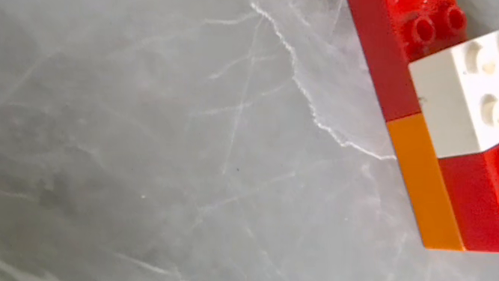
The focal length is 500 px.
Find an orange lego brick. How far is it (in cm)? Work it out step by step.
Pixel: (408, 130)
Endpoints: (404, 117), (445, 249)
Apparent size = √((445 − 404)² + (249 − 117)²) = 138 px
Actual size ≈ 4.7 cm
Depth = focal length × actual size / apparent size = 500 × 4.7 / 138 = 17.0 cm
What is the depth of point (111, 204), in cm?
14.5
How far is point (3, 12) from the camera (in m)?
0.137
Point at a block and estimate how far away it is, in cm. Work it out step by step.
Pixel: (408, 15)
Endpoints: (363, 51), (465, 20)
Apparent size = √((465 − 363)² + (51 − 20)²) = 107 px
Actual size ≈ 3.7 cm
Depth = focal length × actual size / apparent size = 500 × 3.7 / 107 = 17.3 cm
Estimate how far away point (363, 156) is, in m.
0.184
